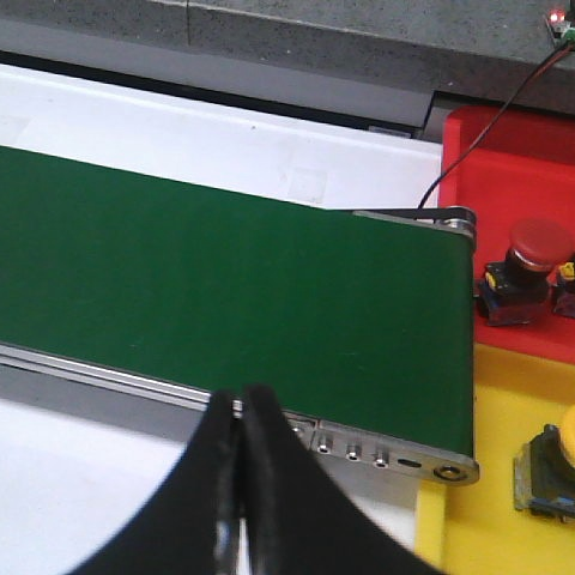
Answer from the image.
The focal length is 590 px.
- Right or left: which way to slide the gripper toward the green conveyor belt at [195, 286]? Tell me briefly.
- Left.
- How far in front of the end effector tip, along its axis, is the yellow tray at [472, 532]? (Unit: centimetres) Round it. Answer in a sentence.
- The yellow tray at [472, 532] is 16 centimetres ahead.
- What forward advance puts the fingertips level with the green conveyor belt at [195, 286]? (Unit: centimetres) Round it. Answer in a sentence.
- The green conveyor belt at [195, 286] is 22 centimetres ahead.
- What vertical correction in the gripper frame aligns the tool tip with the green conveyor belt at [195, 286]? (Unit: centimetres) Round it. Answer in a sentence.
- In the gripper's own frame, the vertical correction needed to align with the green conveyor belt at [195, 286] is 6 centimetres down.
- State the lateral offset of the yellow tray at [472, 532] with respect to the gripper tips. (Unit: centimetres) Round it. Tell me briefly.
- 13 centimetres to the right, approximately.
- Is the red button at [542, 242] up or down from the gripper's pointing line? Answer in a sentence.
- In the end effector's frame, pointing straight at the red button at [542, 242] requires the gripper to move down.
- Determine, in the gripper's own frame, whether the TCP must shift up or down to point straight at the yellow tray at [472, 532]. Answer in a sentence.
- In the end effector's frame, the vertical direction toward the yellow tray at [472, 532] is down.
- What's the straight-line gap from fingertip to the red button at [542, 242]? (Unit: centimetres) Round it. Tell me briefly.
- About 31 centimetres straight-line.
